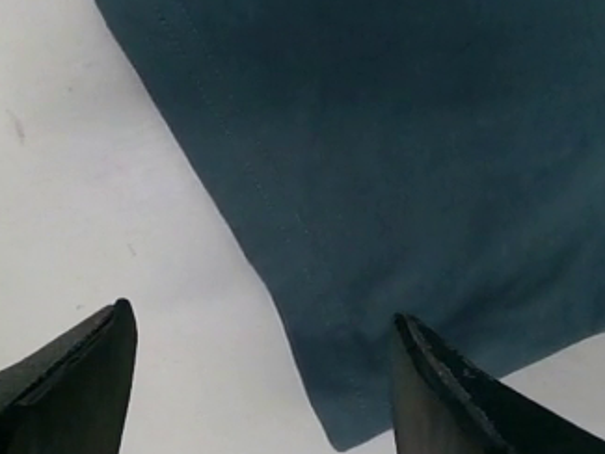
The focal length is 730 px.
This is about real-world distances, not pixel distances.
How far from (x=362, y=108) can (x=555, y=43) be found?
0.054 meters

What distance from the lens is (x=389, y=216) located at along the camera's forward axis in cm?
22.1

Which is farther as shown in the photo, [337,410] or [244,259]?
[337,410]

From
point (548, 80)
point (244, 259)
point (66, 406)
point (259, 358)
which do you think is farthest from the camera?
point (259, 358)

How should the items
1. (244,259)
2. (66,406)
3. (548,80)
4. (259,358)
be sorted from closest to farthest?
1. (66,406)
2. (548,80)
3. (244,259)
4. (259,358)

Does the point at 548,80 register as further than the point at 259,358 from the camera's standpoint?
No

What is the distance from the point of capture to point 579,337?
0.233 metres

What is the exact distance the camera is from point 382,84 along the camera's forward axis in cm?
20.1

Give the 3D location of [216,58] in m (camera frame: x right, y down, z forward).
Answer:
(-0.023, -0.046, 0.198)

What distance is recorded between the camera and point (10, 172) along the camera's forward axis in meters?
0.217

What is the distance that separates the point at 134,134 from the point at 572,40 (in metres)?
0.123

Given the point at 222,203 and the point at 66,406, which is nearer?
the point at 66,406

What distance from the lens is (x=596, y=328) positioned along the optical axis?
0.231 meters

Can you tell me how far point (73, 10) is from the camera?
0.194 metres

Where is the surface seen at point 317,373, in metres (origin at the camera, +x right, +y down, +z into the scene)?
(0.005, 0.050, 0.247)

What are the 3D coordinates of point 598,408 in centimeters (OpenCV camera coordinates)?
(10.6, 6.5, 26.2)

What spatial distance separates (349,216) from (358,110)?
0.034m

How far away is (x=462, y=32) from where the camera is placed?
194 mm

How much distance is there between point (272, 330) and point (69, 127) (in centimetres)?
9.3

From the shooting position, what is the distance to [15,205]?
0.731ft

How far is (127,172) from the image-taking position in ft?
0.712

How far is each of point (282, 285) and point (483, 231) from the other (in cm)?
6.5

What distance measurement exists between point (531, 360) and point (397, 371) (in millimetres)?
115
